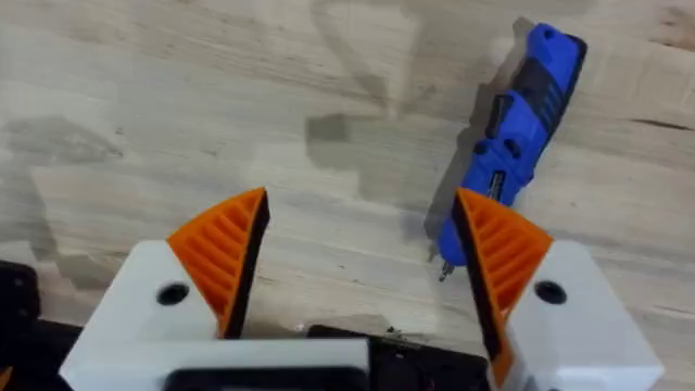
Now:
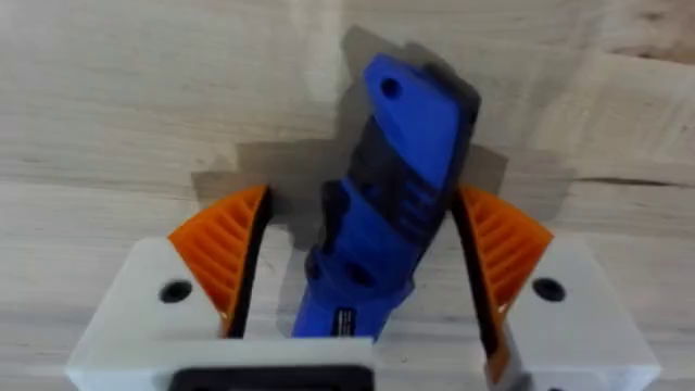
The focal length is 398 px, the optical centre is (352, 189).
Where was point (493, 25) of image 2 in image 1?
[588, 22]
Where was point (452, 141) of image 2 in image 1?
[575, 62]
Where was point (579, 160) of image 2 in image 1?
[633, 106]
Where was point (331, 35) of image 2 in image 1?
[508, 20]
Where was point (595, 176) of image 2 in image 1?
[643, 119]
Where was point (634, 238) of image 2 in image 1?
[670, 170]
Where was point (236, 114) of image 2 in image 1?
[448, 59]
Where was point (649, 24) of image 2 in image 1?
[668, 27]
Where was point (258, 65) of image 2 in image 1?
[468, 33]
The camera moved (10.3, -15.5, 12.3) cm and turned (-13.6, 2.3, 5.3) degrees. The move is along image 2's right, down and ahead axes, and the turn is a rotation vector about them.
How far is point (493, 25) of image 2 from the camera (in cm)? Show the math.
In image 1: (588, 22)
Lens distortion: small
With the camera's turn undone = (588, 22) rotated by (13.6, -2.3, -5.3) degrees = (577, -123)
Disparity in y = -123 - 25 = -148 px
Pixels from centre = -123 - 189 = -312 px
Depth = (focal length × move down - pixels from centre × move ahead) / disparity = (398 × (-15.5) - (-312) × 12.3) / (-148) = (-6169 - (-3837.6)) / (-148) = -2331.4 / (-148) = 15.8 cm
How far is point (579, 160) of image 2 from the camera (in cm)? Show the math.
In image 1: (633, 106)
Lens distortion: small
With the camera's turn undone = (633, 106) rotated by (13.6, -2.3, -5.3) degrees = (620, -23)
Disparity in y = -23 - 160 = -183 px
Pixels from centre = -23 - 189 = -212 px
Depth = (focal length × move down - pixels from centre × move ahead) / disparity = (398 × (-15.5) - (-212) × 12.3) / (-183) = (-6169 - (-2607.6)) / (-183) = -3561.4 / (-183) = 19.5 cm
